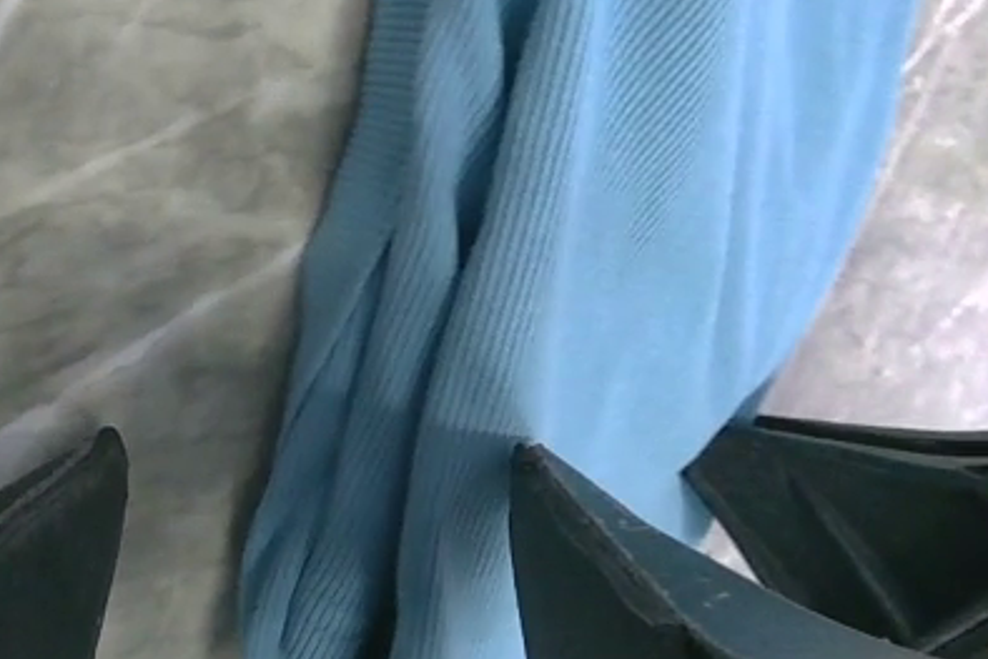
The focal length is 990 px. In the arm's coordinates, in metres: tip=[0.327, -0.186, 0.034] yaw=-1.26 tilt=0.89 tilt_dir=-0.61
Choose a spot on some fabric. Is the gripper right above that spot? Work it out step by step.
Fabric: pixel (600, 189)
Spot straight below the gripper: (217, 411)
Error right in the image ≈ 0.051 m
Error up in the image ≈ 0.036 m
Image right, in the arm's axes = (cos(yaw), sin(yaw)) = (cos(-1.26), sin(-1.26)) = (0.306, -0.952)
Image up, in the arm's axes = (-sin(yaw), cos(yaw)) = (0.952, 0.306)
Move = error right × image right + error up × image up = 0.051 × (0.306, -0.952) + 0.036 × (0.952, 0.306) = (0.050, -0.038) m
New position = tip + move = (0.327, -0.186) + (0.050, -0.038) = (0.377, -0.224) m
Length of the move = √(0.050² + (-0.038)²) = 0.063 m
Lined up (within 0.02 m)? 0.063 ≥ 0.02, so no
